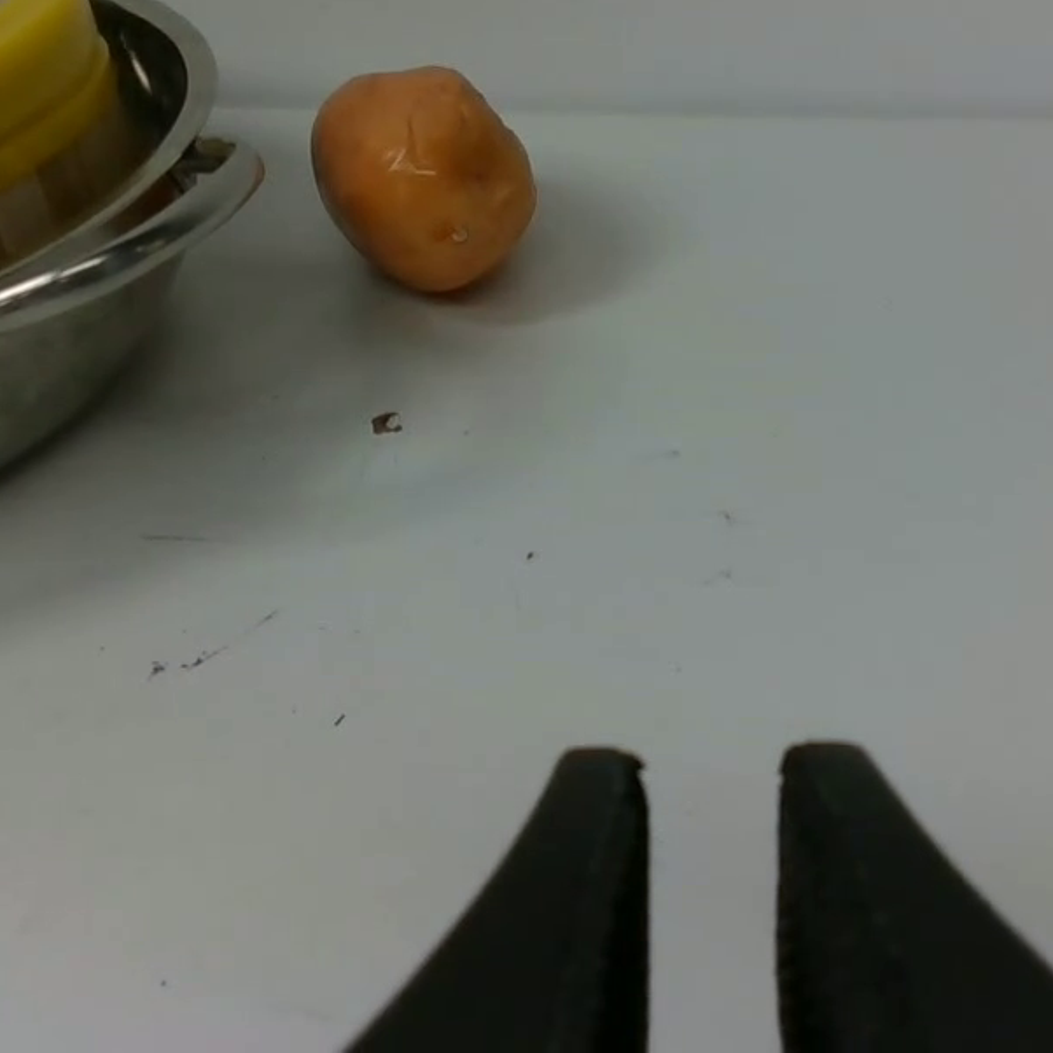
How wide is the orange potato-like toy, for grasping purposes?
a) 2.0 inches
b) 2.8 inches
b) 2.8 inches
